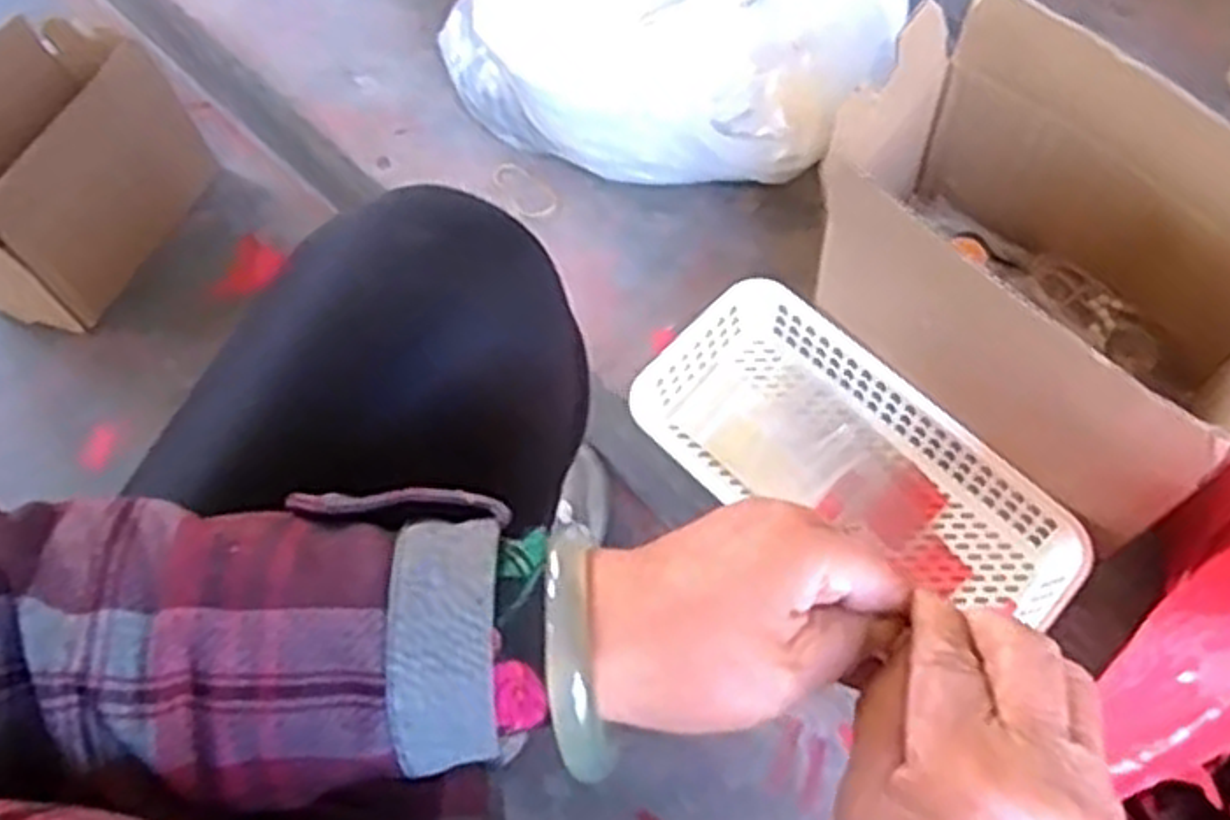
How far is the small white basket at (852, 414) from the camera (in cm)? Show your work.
Opposite edges: (676, 337), (1048, 630)
True size ≈ 28.6 cm
Size in pixels = √((1048 - 676)² + (630 - 337)²) = 474 px
Focal length ≈ 1090 px
Distance from the camera = focal length × true size / size in pixels = 1090 × 28.6 / 474 = 65.8 cm
